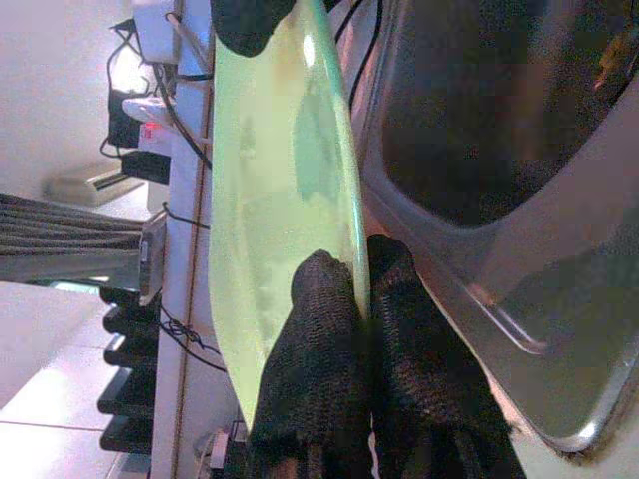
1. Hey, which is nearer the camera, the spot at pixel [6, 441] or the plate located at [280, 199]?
the plate located at [280, 199]
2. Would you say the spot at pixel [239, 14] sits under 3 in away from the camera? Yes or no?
no
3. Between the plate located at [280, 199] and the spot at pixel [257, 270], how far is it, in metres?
0.048 m
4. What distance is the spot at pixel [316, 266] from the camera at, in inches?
3.3 in
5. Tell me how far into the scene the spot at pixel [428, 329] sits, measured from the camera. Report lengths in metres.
0.066 m
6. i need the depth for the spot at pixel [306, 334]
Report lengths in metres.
0.067 m
